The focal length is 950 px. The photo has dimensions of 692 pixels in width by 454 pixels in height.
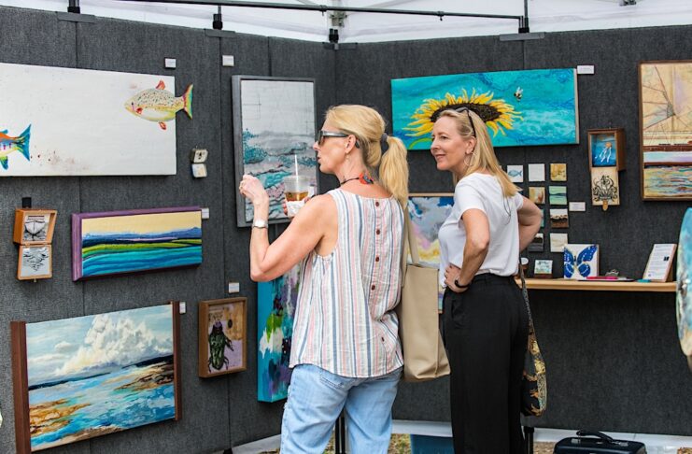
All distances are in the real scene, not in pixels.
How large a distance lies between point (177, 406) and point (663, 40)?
3179 millimetres

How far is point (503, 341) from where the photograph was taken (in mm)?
3516

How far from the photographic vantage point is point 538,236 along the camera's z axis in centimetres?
535

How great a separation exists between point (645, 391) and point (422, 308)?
8.94 feet

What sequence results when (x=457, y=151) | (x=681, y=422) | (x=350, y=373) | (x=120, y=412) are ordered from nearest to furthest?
(x=350, y=373), (x=457, y=151), (x=120, y=412), (x=681, y=422)

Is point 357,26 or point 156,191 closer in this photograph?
point 156,191

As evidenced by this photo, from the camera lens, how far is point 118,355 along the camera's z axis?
4.38 meters

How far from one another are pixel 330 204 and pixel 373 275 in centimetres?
26

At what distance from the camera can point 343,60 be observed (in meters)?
5.69

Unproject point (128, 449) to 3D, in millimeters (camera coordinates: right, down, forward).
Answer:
(-1035, 1059, 4523)

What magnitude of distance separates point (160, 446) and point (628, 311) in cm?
261

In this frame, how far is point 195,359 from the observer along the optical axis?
4.83 metres

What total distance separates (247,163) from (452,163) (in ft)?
5.29

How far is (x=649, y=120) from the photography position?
5078 millimetres

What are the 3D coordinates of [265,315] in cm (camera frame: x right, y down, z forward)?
(-43, 48, 513)

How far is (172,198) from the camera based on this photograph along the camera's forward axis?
4.70m

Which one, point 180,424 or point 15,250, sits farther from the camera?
point 180,424

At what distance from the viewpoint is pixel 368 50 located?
566 centimetres

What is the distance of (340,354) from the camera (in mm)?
2793

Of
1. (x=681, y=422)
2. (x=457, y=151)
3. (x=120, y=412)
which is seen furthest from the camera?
(x=681, y=422)

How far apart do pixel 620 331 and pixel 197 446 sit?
2381 millimetres

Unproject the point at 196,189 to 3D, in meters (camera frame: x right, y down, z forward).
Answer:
(-0.76, -0.19, 4.81)
